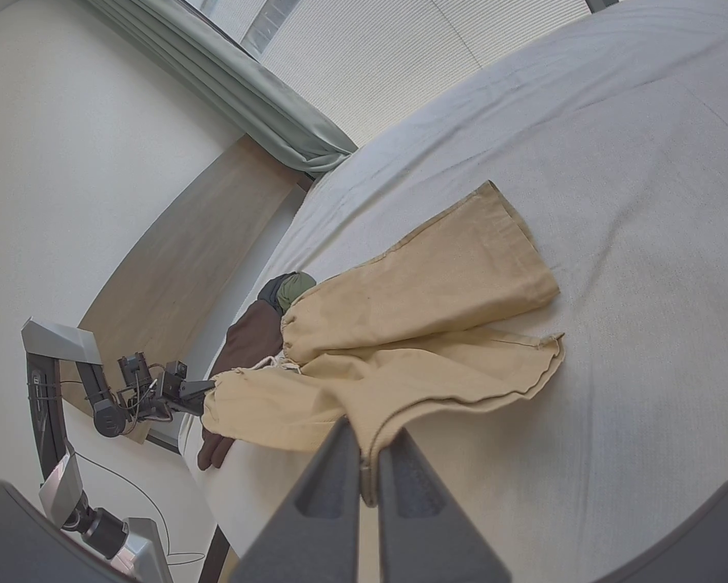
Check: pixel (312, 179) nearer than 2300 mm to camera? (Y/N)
Y
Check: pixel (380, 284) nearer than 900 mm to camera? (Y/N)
Y
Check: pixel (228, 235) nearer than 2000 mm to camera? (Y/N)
Y
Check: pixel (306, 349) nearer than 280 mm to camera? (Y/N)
N
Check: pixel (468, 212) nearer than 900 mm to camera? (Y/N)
Y
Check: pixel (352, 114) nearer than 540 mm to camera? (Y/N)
N
